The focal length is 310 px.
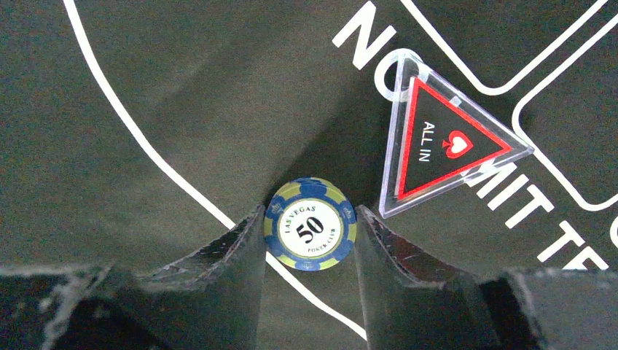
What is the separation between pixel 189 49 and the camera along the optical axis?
0.440 feet

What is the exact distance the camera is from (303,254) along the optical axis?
0.14 m

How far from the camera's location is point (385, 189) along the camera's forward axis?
0.469 feet

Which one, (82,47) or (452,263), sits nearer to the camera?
(82,47)

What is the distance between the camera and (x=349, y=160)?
0.476ft

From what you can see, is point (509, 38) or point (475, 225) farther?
point (475, 225)

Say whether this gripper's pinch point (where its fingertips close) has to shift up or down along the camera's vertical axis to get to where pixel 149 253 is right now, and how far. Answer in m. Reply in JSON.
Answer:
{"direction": "down", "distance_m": 0.022}

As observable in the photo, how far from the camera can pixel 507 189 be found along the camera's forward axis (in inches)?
5.83

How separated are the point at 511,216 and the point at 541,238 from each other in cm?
2.1

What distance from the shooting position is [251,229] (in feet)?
0.37

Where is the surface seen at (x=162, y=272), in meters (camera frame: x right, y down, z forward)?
(-0.037, 0.024, 0.077)

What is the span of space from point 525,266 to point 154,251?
18.8 centimetres

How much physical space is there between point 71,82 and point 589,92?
229mm

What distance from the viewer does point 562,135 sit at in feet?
0.46

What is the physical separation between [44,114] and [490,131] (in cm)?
19.8

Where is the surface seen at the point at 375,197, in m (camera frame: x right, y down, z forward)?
(0.030, 0.011, 0.150)

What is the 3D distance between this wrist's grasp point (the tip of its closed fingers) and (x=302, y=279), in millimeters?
37

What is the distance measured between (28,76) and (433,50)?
178 millimetres

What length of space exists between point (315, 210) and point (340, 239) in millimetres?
17

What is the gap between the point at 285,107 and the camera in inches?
5.50

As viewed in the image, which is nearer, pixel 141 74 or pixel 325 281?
pixel 141 74

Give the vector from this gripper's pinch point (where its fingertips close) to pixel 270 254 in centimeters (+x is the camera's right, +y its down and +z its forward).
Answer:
(-2.0, 2.1, 0.7)

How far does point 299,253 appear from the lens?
13.6 cm

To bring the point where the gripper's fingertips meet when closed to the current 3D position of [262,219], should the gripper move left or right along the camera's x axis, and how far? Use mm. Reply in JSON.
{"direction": "left", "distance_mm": 20}

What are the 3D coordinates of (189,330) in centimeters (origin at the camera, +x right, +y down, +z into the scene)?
(-2.3, 2.9, 5.8)
